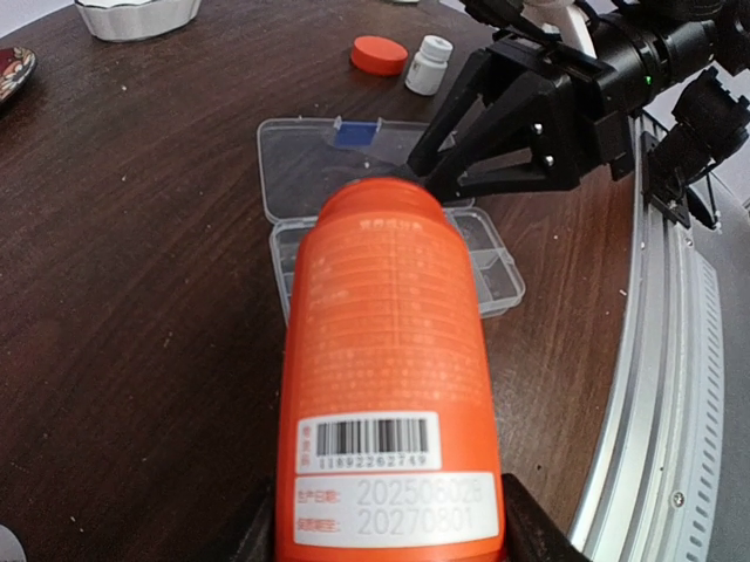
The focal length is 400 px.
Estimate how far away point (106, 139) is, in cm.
20.7
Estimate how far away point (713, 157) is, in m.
0.323
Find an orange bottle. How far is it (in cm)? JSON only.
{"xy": [389, 477], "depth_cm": 6.4}
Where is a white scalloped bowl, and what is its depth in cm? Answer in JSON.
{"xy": [113, 20], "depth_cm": 24.1}
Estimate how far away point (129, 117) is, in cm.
22.2
